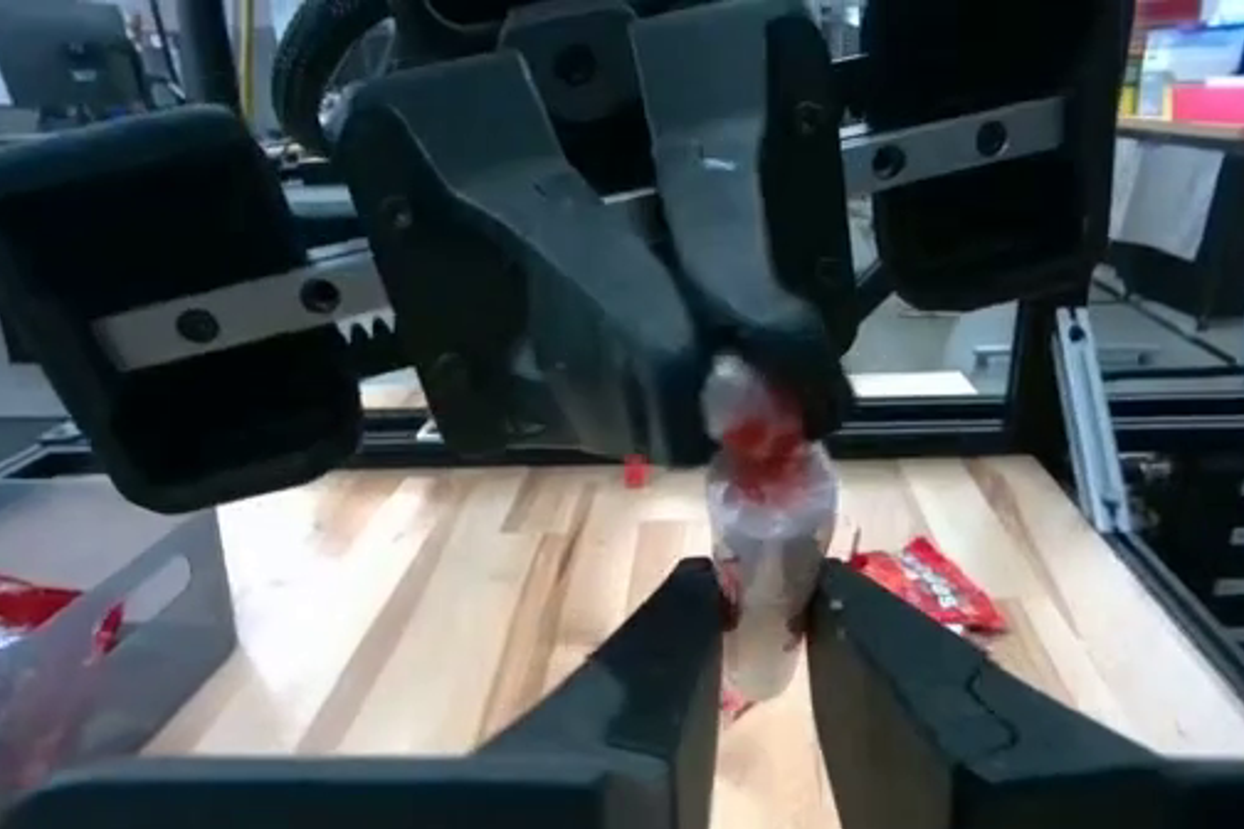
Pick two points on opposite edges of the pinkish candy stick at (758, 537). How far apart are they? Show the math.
True size ≈ 1.3 cm
Opposite edges: (713, 539), (831, 536)
Size in pixels = √((831 - 713)² + (539 - 536)²) = 118 px
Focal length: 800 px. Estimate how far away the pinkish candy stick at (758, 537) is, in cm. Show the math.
Depth = focal length · true size / size in pixels = 800 · 1.3 / 118 = 8.8 cm
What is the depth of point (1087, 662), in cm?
36.7
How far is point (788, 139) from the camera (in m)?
0.122
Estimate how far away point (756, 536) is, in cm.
8.4
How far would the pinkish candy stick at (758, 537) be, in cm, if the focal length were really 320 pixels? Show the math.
Depth = focal length · true size / size in pixels = 320 · 1.3 / 118 = 3.5 cm
